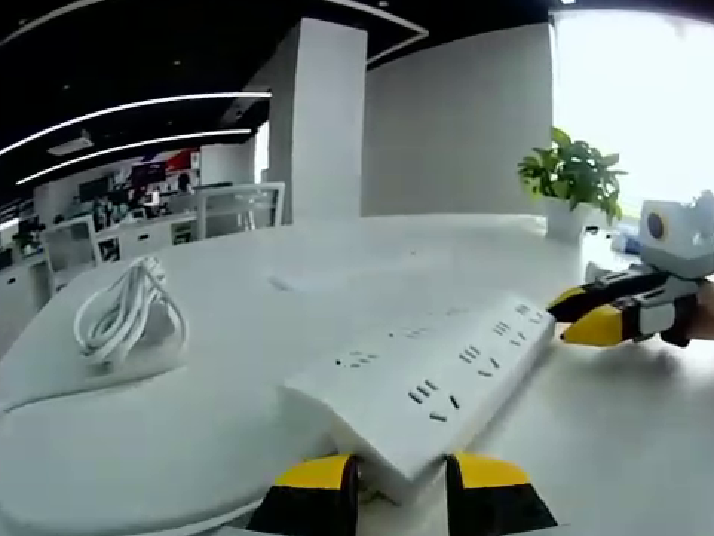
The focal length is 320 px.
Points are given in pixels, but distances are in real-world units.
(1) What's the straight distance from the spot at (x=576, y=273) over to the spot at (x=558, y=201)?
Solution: 48.2 cm
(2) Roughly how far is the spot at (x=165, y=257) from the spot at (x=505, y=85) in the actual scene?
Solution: 265.0 cm
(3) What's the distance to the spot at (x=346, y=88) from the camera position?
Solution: 250.3 cm
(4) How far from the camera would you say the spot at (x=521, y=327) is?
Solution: 19.0 cm
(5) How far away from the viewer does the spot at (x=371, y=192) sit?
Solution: 373.1 cm
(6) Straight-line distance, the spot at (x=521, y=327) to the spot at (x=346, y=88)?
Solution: 285.5 cm
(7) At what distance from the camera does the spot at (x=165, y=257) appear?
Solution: 58.6 cm
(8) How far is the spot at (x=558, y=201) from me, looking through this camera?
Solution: 78.2 cm
